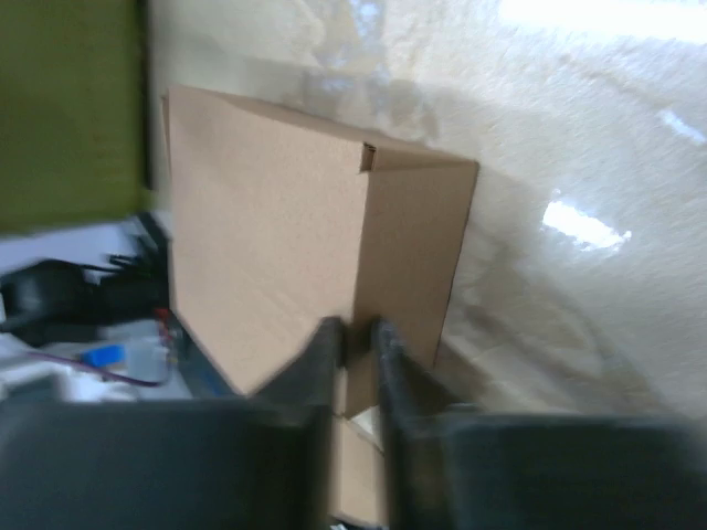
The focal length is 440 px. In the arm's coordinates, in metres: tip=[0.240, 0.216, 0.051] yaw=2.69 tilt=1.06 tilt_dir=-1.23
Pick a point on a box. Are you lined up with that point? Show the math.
Box: at (307, 218)
Where the gripper would land if lowered straight down: (427, 305)
Gap right in the picture ≈ -0.009 m
Gap up in the picture ≈ 0.036 m
Picture right, in the arm's axes = (cos(yaw), sin(yaw)) = (cos(2.69), sin(2.69)) = (-0.900, 0.436)
Picture up, in the arm's axes = (-sin(yaw), cos(yaw)) = (-0.436, -0.900)
Move = gap right × picture right + gap up × picture up = -0.009 × (-0.900, 0.436) + 0.036 × (-0.436, -0.900) = (-0.008, -0.036) m
New position = tip + move = (0.240, 0.216) + (-0.008, -0.036) = (0.232, 0.180) m
Length of the move = √((-0.008)² + (-0.036)²) = 0.037 m
Lined up (within 0.02 m)? 0.037 ≥ 0.02, so no
